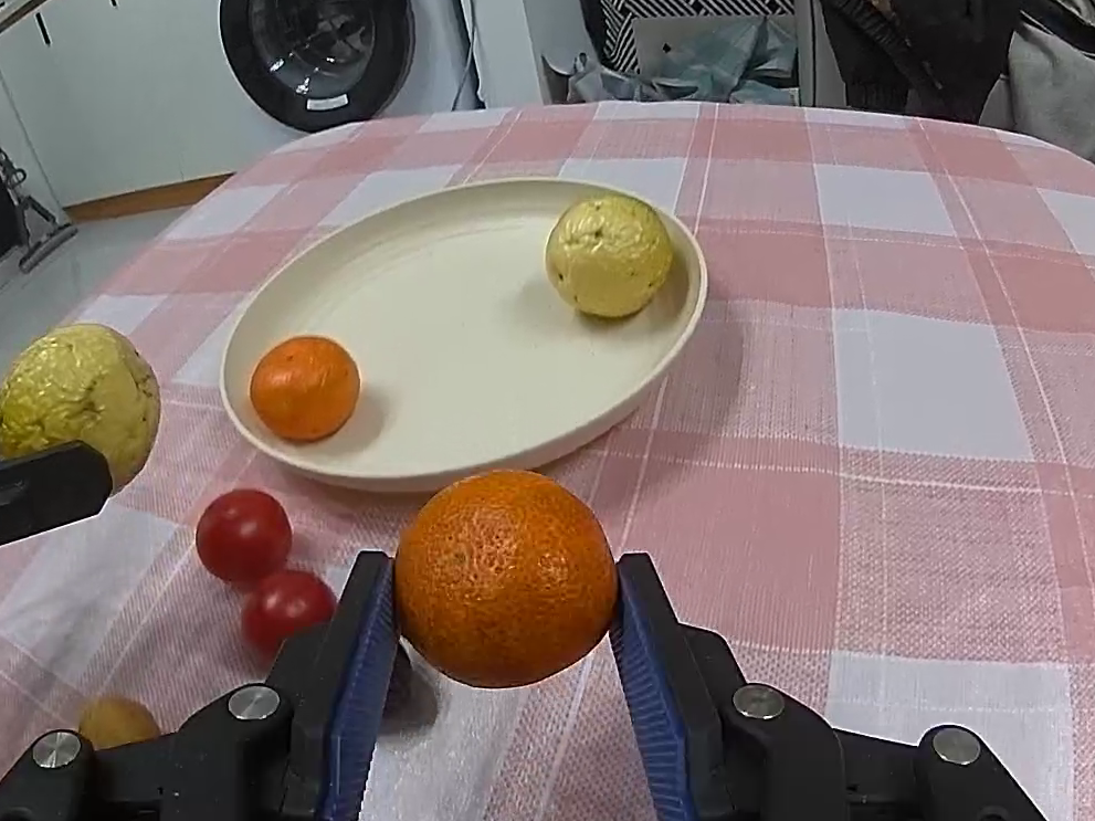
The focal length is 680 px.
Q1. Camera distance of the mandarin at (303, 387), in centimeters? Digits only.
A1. 23.0

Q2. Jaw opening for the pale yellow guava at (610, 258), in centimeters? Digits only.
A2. 4.9

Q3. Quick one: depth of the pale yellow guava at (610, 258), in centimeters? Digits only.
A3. 23.6

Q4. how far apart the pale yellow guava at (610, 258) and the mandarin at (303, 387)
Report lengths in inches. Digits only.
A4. 4.6

